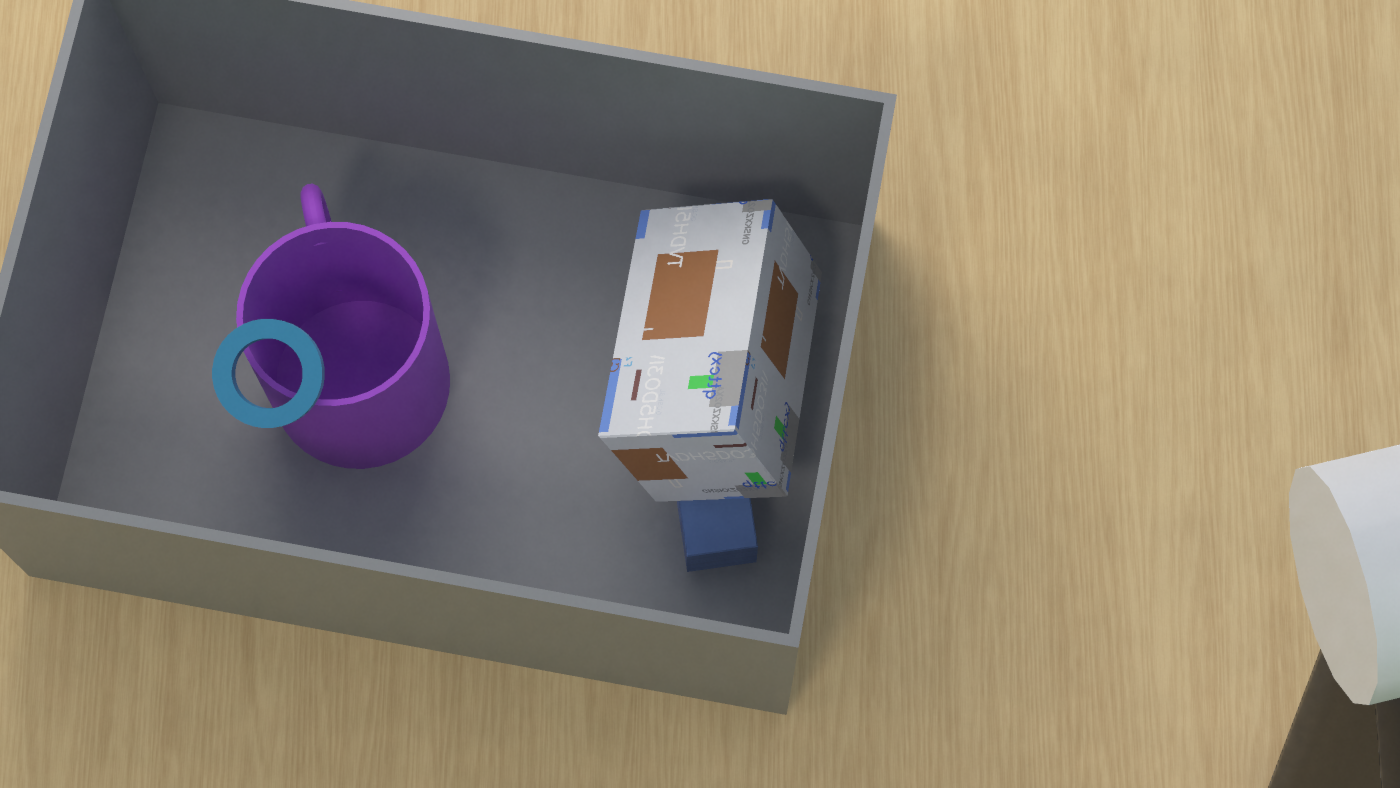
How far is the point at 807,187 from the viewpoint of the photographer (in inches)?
56.12

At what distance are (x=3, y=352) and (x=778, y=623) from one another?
1.291 ft

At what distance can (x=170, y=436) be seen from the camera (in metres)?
1.432

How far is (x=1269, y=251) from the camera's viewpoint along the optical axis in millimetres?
1463

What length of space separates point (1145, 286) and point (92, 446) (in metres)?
0.537

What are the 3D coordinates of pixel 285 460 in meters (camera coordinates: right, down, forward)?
(-0.207, 0.033, 1.429)

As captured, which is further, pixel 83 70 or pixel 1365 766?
pixel 83 70

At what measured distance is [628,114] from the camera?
1.375 metres

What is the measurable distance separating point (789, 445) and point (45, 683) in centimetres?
38.2

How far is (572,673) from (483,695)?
45 millimetres

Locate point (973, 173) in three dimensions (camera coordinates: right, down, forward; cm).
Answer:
(14.1, -11.4, 147.5)

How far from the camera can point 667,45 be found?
1494 mm

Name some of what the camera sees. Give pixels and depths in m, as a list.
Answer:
- box [712, 352]: 1.334 m

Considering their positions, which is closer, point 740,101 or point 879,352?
point 740,101

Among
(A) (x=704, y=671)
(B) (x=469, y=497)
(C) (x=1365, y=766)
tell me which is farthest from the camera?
(B) (x=469, y=497)

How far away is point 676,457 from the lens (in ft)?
4.405

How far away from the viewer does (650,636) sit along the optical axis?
1270mm

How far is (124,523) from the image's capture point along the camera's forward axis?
49.13 inches
